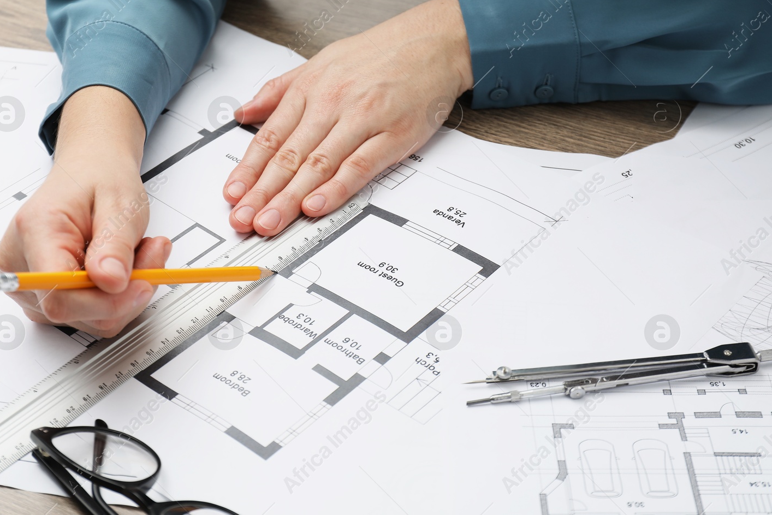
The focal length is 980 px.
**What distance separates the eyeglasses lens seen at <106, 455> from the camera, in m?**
0.505

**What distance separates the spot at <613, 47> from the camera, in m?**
0.697

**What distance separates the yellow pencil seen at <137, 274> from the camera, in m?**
0.540

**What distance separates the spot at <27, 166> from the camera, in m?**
0.670

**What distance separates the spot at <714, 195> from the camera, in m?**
0.640

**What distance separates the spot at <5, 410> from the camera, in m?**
0.523

